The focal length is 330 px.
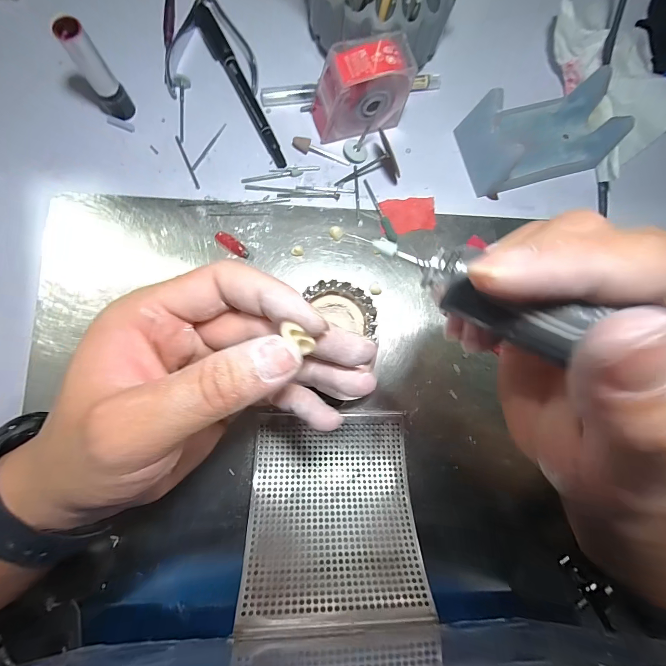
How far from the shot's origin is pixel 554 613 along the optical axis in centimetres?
18.5

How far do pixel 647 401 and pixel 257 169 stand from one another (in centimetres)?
25.7

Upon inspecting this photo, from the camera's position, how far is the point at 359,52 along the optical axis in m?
0.210

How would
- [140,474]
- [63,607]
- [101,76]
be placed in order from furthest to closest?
[101,76]
[63,607]
[140,474]

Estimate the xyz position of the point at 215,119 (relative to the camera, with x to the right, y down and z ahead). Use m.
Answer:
(-0.089, -0.162, 0.250)

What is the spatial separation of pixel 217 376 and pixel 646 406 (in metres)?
0.112

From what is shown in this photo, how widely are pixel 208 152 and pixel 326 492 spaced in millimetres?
254

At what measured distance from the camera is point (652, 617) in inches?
6.34

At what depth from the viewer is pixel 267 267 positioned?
23.9 centimetres

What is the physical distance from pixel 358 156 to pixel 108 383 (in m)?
0.228

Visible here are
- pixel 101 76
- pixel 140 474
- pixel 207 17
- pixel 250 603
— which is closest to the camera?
pixel 140 474

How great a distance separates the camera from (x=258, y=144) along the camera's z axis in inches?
9.85

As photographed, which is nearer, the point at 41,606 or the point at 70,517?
the point at 70,517

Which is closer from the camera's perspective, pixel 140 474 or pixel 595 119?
pixel 140 474

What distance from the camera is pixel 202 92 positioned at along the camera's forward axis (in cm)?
25.2

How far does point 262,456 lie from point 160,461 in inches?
3.96

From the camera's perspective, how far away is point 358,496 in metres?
0.206

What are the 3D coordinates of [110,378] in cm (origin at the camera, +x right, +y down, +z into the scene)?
(-8.1, 1.7, 12.1)

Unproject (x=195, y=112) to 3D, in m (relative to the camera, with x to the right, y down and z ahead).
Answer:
(-0.104, -0.167, 0.250)

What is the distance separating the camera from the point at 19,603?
0.562 feet

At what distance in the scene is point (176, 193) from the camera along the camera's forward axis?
9.47 inches

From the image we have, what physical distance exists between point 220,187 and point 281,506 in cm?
22.3

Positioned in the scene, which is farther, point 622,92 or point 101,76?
point 622,92
